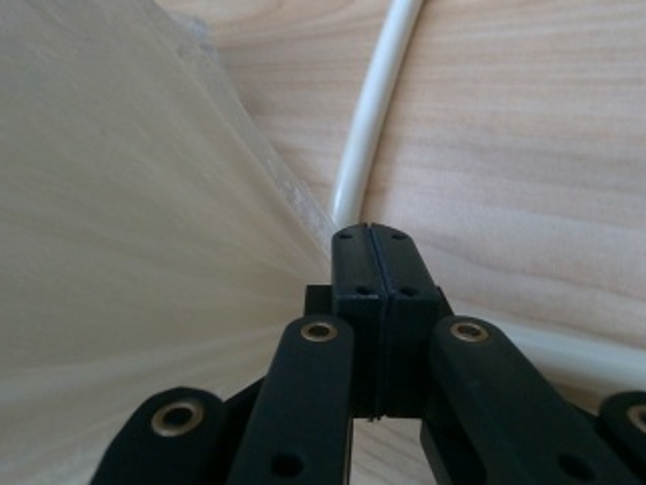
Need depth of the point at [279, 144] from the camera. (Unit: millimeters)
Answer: approximately 183 mm
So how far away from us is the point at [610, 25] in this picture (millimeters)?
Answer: approximately 139 mm
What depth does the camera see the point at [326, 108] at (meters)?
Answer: approximately 0.179 m
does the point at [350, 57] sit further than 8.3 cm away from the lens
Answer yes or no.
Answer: yes
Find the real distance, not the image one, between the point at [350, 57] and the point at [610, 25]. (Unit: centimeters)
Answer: approximately 9.3 cm
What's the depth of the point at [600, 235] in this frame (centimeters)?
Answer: approximately 11.8 cm
